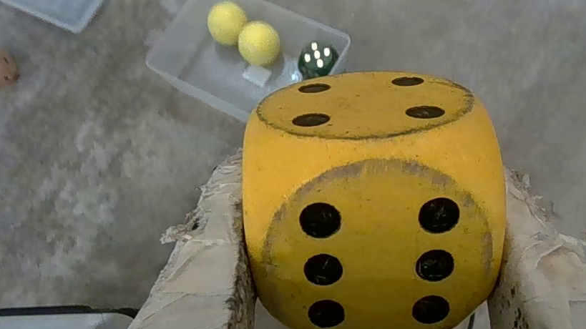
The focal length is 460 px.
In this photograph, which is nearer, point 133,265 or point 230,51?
point 133,265

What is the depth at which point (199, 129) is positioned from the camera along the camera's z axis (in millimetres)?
768

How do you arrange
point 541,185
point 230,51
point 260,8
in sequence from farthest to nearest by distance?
1. point 230,51
2. point 260,8
3. point 541,185

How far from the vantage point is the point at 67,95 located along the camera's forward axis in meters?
0.824

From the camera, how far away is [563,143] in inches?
26.55

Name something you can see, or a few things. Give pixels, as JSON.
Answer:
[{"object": "chunky yellow die", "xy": [371, 213]}, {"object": "translucent clear plastic box", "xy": [204, 69]}]

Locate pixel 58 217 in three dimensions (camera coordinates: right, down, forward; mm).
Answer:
(-372, 85, 754)

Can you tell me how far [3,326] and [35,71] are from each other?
0.539 m

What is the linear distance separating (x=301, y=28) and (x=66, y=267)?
515mm

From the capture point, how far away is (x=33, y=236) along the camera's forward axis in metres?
0.750

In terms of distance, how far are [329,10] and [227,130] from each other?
27.3 centimetres

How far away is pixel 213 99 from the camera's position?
739 mm

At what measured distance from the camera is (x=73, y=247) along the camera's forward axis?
2.407 ft

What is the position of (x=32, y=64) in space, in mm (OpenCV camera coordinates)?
(-456, -175, 855)

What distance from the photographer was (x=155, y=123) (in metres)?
0.782

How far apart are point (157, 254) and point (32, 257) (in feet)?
0.663

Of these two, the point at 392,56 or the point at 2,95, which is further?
the point at 2,95

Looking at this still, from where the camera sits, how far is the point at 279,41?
753 mm
